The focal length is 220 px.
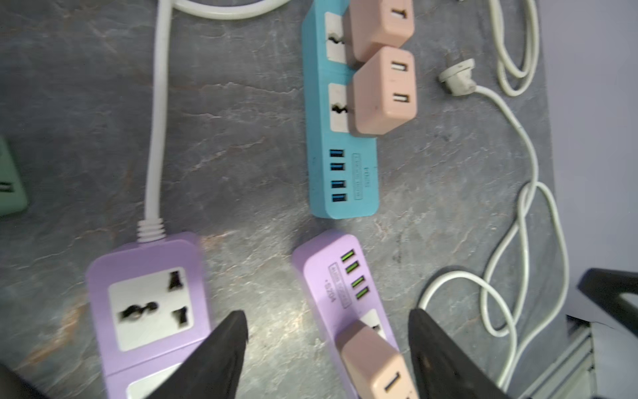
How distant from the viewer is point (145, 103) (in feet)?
0.48

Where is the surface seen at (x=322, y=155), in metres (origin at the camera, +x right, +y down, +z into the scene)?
(-0.001, -0.028, 0.164)

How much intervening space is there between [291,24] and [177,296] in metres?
0.20

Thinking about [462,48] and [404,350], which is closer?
[404,350]

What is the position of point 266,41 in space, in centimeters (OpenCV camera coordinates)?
(-4.5, -11.5, 17.8)

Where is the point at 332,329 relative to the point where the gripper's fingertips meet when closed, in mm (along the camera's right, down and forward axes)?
(7, 40, 70)

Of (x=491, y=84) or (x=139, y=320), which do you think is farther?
(x=491, y=84)

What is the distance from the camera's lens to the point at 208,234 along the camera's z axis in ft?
0.52

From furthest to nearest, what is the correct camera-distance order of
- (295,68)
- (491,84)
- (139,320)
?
(491,84) → (295,68) → (139,320)

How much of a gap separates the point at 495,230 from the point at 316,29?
1.039 feet

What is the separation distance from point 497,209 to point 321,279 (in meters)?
0.28

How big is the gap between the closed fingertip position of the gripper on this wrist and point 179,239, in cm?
9.1

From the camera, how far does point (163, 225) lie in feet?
0.48

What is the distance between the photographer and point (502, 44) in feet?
0.93

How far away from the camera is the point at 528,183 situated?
333 millimetres

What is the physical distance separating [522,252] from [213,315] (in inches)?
15.13

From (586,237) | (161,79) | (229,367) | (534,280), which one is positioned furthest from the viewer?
(586,237)

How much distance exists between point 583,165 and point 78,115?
0.64 m

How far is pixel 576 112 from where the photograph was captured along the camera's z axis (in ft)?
1.22

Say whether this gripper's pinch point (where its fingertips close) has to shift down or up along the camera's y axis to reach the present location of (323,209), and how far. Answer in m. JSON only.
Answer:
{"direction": "up", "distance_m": 0.041}

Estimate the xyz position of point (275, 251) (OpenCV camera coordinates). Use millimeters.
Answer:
(-38, 41, 178)

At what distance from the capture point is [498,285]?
30.3 centimetres

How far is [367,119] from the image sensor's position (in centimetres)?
14.8

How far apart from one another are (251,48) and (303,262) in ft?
0.52

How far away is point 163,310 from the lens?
0.12 meters

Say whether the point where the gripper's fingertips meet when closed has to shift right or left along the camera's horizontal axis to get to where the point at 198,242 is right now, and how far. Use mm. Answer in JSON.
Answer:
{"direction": "left", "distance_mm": 80}
